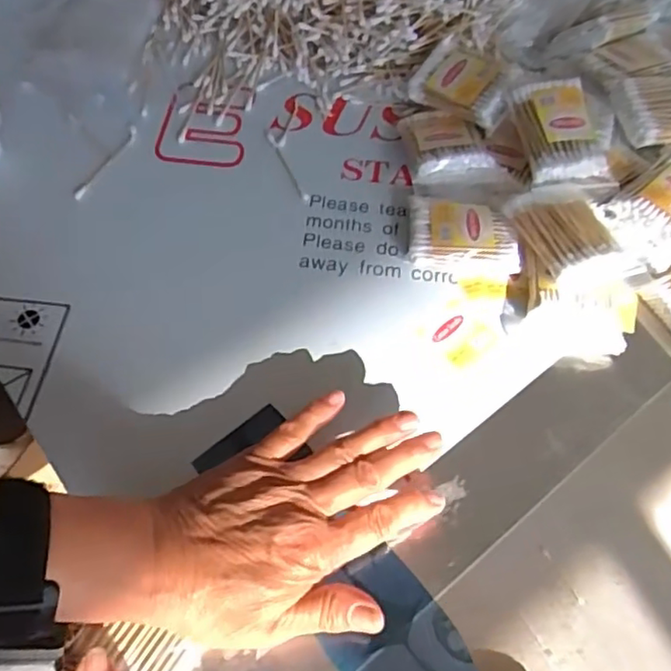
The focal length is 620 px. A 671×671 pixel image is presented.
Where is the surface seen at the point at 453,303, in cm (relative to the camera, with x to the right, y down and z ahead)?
(8.1, -2.2, 42.6)

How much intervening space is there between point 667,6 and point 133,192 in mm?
487

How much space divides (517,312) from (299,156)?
0.680 ft

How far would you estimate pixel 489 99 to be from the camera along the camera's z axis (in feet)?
1.52

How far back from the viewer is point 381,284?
434mm

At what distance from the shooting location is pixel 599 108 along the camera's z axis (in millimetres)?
482

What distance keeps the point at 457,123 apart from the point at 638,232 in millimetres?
154

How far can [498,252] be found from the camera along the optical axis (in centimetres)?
43.0

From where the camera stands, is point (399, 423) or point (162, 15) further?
point (162, 15)

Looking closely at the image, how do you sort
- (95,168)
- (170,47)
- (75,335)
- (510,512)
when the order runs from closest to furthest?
1. (510,512)
2. (75,335)
3. (95,168)
4. (170,47)

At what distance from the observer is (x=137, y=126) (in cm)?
50.0

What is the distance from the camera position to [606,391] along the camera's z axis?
1.306 feet

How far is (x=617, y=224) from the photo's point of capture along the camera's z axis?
0.45 metres

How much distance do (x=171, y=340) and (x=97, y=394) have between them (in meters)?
0.06

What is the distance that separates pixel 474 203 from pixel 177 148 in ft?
0.76

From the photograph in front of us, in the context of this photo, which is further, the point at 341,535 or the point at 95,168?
the point at 95,168

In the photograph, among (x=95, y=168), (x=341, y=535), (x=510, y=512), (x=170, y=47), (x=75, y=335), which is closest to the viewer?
(x=341, y=535)

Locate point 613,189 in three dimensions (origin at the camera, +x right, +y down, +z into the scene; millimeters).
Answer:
(197, -103, 439)

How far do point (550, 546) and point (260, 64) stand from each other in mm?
657

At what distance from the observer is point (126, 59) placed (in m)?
0.53

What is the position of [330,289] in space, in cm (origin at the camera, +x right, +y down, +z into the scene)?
(-0.3, -3.2, 42.9)

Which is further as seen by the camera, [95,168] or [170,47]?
[170,47]

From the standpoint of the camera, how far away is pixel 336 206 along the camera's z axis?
46.6 centimetres
